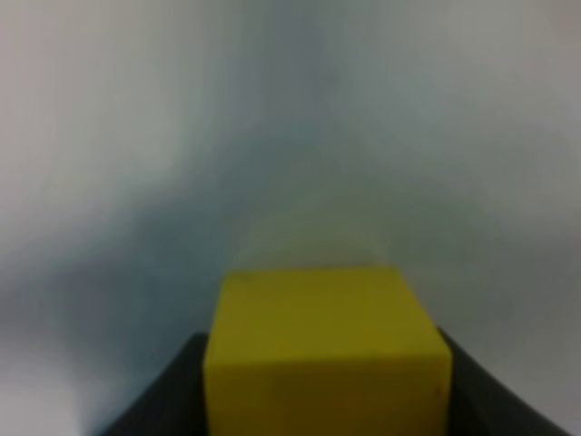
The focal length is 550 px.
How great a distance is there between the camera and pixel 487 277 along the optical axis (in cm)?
12.8

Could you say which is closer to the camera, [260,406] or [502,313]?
[260,406]

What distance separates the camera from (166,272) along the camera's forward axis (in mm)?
121

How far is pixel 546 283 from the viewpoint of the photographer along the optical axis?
0.129 meters

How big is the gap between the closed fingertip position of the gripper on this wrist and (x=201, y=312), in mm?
25

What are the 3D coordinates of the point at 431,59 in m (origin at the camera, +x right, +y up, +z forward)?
(0.028, 0.033, 0.114)

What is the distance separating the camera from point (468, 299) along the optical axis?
12.9 centimetres

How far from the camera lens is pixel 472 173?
0.396 feet

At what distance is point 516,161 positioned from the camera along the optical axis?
12.1cm

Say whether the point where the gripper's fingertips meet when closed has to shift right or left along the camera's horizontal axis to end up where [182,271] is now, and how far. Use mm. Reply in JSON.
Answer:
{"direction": "left", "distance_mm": 27}

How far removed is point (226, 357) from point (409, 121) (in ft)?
0.199

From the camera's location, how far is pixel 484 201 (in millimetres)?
123

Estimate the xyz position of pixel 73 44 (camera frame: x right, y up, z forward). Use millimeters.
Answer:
(-42, 33, 107)

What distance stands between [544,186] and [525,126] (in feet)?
0.047

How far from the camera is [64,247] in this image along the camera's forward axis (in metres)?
0.117

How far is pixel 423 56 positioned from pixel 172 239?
0.065 meters

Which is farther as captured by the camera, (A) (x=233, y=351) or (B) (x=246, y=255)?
(B) (x=246, y=255)

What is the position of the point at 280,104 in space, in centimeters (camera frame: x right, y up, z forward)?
(-0.2, 2.3, 11.3)

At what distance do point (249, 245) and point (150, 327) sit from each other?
0.096 ft

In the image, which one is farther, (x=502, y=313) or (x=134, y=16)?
(x=502, y=313)

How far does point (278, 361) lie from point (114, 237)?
45 millimetres

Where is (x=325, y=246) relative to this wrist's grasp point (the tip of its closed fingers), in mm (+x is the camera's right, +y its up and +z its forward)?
(5, 24, 2)

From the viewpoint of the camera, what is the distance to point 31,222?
115mm

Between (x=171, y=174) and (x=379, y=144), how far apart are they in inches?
1.73
